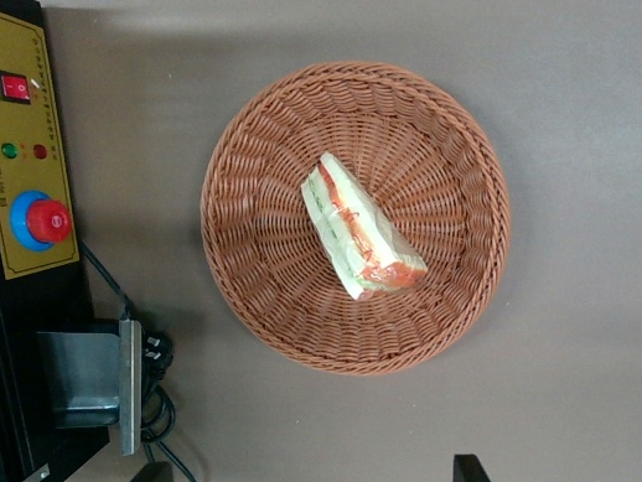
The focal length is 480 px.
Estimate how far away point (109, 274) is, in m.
0.542
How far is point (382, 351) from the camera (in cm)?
49.4
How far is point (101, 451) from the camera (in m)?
0.607
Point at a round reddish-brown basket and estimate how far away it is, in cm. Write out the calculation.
Pixel: (410, 144)
Opposite edges: (355, 62), (355, 373)
Apparent size = 373 - 62 = 311 px
Actual size ~ 29.1 cm
Depth = focal length * actual size / apparent size = 480 * 29.1 / 311 = 44.9 cm
